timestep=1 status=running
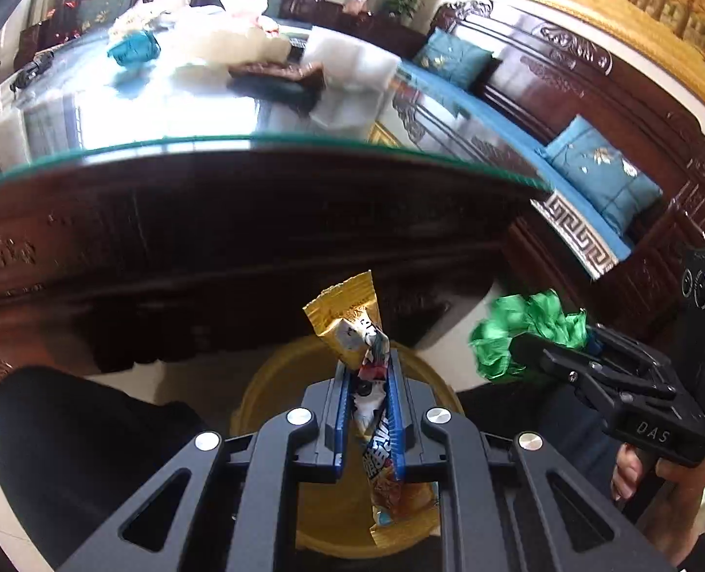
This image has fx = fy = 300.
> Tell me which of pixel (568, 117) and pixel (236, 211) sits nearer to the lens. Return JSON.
{"value": "pixel (236, 211)"}
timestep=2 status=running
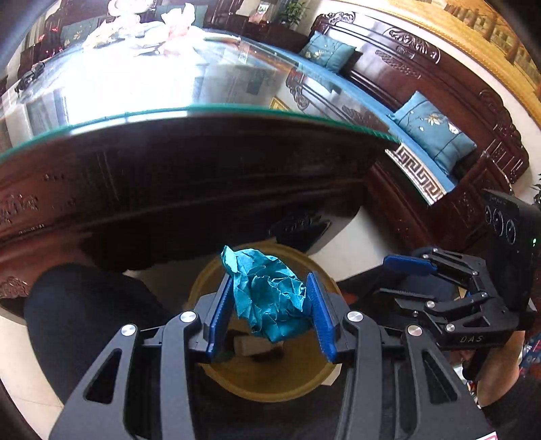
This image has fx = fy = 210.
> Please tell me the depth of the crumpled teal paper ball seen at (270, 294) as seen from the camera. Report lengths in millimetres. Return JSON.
{"value_mm": 102}
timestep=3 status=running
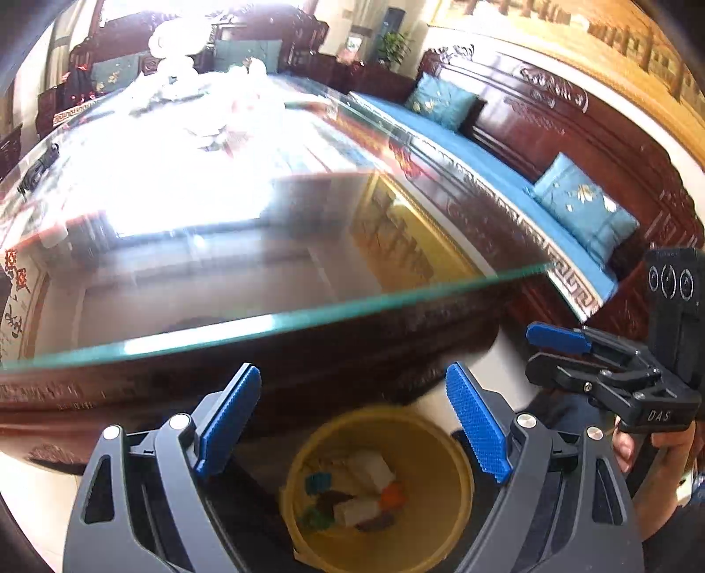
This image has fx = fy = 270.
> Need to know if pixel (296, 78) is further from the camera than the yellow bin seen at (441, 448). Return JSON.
{"value": true}
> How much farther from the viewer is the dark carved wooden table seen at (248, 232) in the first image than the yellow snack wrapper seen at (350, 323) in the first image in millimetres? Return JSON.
{"value_mm": 125}
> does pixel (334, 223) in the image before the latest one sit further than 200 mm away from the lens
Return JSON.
{"value": true}
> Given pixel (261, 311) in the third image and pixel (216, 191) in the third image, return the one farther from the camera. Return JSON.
{"value": "pixel (216, 191) in the third image"}
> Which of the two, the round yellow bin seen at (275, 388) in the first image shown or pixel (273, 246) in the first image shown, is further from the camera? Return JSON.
{"value": "round yellow bin seen at (275, 388) in the first image shown"}
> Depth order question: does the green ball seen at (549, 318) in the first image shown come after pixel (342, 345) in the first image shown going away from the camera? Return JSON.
{"value": true}
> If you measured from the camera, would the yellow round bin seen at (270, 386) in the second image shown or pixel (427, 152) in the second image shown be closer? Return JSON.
{"value": "yellow round bin seen at (270, 386) in the second image shown"}
